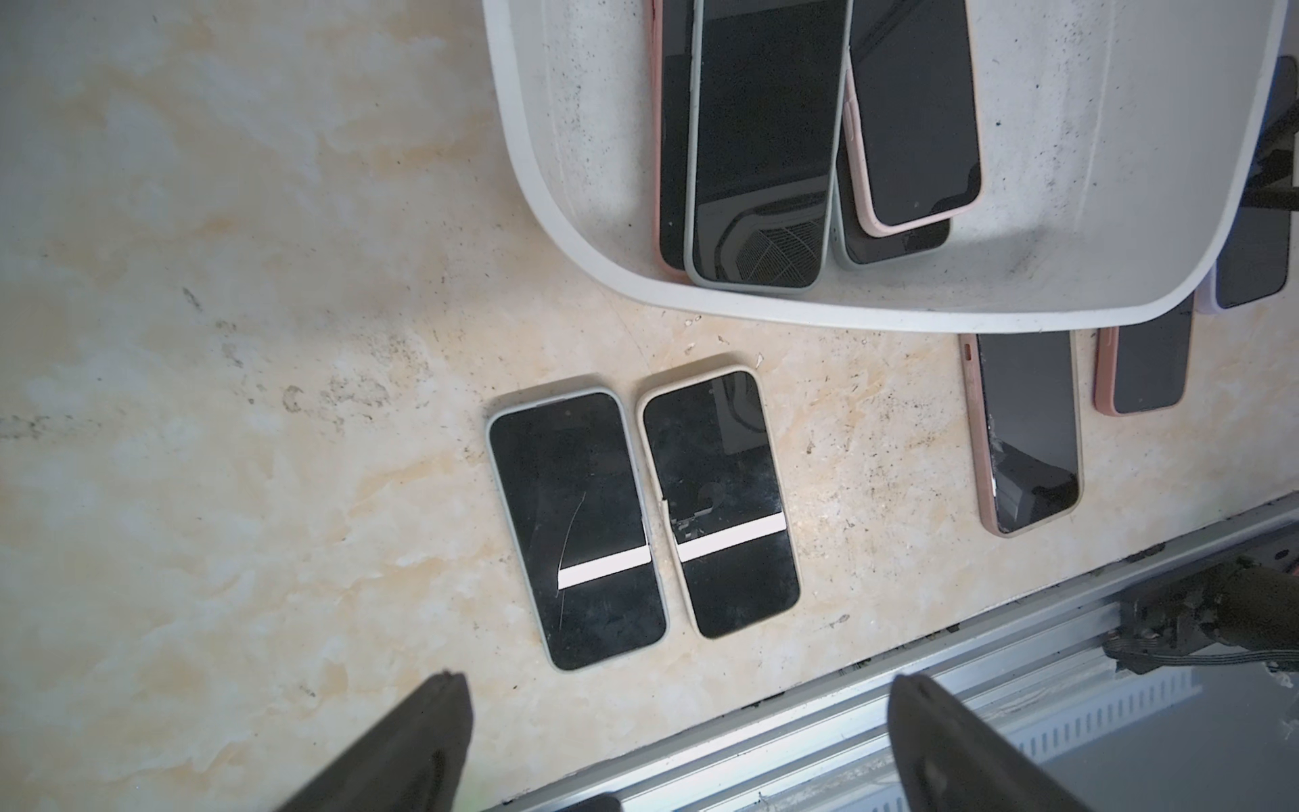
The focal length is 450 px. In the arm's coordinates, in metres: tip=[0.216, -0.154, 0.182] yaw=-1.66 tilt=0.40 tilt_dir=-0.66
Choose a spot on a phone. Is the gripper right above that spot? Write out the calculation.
Phone: at (561, 441)
Going straight down, the gripper lands at: (597, 482)
Gap right in the image: about -0.019 m
Gap up in the image: about 0.022 m
Image right, in the arm's axes = (cos(yaw), sin(yaw)) = (cos(-1.66), sin(-1.66)) = (-0.089, -0.996)
Image up, in the arm's axes = (-sin(yaw), cos(yaw)) = (0.996, -0.089)
Move = gap right * image right + gap up * image up = -0.019 * (-0.089, -0.996) + 0.022 * (0.996, -0.089) = (0.024, 0.017) m
New position = tip + move = (0.216, -0.154) + (0.024, 0.017) = (0.240, -0.137) m
Length of the move = sqrt(0.024^2 + 0.017^2) = 0.029 m
Lined up (within 0.02 m)? 0.029 >= 0.02, so no
